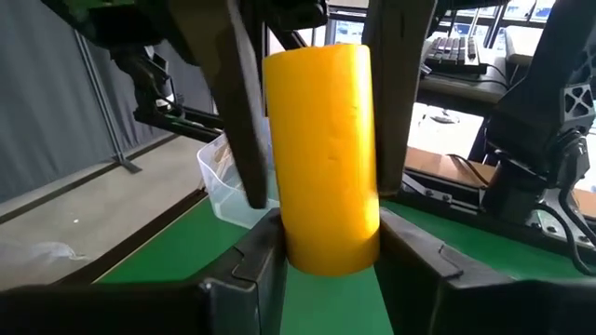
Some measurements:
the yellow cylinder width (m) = 0.027
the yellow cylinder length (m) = 0.059
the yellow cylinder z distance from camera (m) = 0.072
